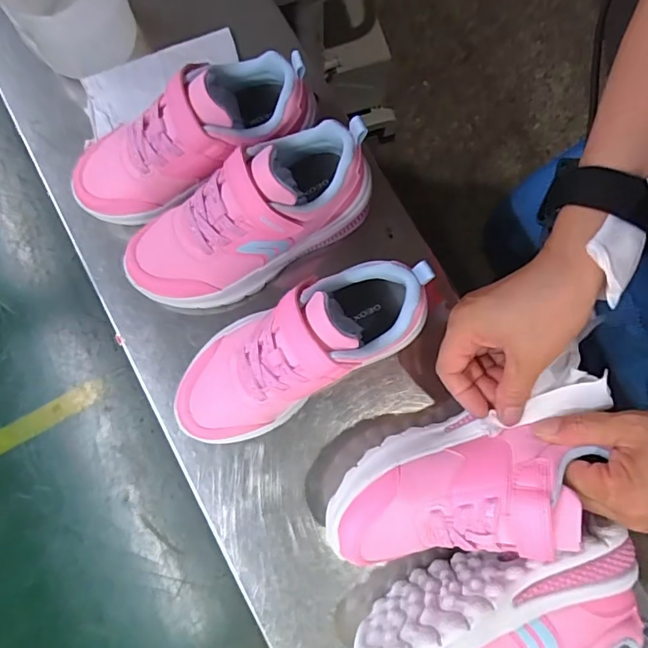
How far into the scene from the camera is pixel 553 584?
306 millimetres

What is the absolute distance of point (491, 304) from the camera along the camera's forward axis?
29.8cm

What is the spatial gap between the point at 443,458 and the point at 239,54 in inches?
15.61

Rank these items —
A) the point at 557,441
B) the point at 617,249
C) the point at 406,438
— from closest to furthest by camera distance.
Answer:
the point at 617,249 → the point at 557,441 → the point at 406,438

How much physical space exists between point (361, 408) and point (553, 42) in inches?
48.40

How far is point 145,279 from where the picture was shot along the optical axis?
0.37 m

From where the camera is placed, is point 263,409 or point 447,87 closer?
point 263,409

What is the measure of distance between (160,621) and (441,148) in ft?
3.67

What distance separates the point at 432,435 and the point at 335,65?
76.4cm

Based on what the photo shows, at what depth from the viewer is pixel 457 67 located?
121.2 centimetres

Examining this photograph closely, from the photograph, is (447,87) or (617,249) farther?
(447,87)

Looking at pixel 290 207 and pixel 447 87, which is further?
pixel 447 87

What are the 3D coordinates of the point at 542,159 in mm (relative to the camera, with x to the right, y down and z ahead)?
(521, -395, 1157)

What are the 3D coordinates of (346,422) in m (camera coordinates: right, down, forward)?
(0.017, 0.079, 0.390)

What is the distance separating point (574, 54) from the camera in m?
1.18

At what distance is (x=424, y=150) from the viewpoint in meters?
1.18

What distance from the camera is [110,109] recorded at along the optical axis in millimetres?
411

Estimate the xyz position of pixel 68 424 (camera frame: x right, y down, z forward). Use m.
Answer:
(-0.221, 0.087, 0.417)

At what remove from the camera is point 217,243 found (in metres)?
0.35

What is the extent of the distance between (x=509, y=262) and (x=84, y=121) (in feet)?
1.86

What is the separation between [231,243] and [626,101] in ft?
0.83

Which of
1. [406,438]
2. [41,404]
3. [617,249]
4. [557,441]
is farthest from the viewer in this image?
[41,404]

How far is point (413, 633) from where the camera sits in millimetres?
305
